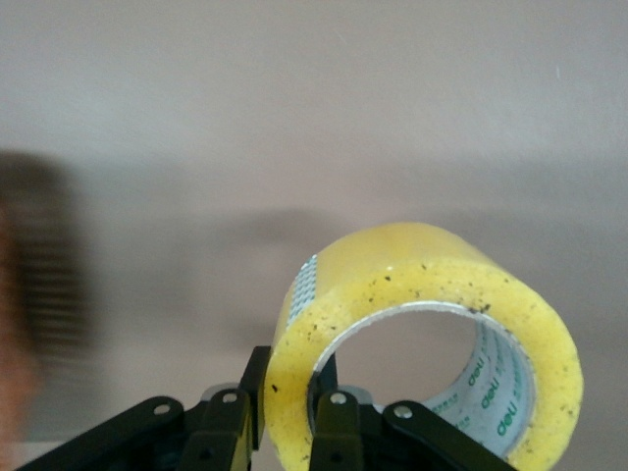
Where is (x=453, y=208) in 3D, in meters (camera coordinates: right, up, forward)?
(0.104, 0.024, 0.288)

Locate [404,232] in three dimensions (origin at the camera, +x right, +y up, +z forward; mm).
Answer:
(34, 3, 149)

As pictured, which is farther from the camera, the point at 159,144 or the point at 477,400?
the point at 159,144

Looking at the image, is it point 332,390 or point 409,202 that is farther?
point 409,202

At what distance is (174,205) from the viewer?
0.29 metres

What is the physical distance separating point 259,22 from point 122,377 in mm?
298

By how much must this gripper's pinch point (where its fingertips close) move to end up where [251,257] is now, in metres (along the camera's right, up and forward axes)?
(-0.041, 0.048, 0.132)

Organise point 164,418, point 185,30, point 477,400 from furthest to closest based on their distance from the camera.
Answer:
point 185,30 > point 477,400 > point 164,418

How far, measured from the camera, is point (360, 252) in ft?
0.45

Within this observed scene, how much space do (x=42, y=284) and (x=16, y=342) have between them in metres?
0.05

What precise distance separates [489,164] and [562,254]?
95 mm

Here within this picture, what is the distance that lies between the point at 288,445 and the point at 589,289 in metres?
0.28

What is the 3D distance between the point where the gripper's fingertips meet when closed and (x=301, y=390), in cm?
3.9

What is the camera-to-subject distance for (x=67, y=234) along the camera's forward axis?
0.29 metres

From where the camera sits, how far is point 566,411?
128 millimetres

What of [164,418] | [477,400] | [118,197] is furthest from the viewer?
[118,197]

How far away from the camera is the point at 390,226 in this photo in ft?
0.53

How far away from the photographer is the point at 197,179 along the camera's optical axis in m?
0.28

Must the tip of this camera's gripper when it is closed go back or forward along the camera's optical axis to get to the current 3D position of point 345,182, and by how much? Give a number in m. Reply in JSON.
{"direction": "forward", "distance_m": 0.120}

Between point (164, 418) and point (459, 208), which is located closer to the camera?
point (164, 418)

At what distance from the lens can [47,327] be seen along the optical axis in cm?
30.3

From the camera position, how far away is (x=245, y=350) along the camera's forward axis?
1.028ft

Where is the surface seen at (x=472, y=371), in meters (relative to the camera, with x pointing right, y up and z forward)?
(0.071, -0.060, 0.173)

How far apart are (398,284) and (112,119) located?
25.5 centimetres

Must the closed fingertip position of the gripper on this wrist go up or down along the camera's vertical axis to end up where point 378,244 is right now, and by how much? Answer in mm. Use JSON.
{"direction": "up", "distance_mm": 60}

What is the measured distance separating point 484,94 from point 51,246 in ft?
1.12

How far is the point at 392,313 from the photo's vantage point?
0.12 metres
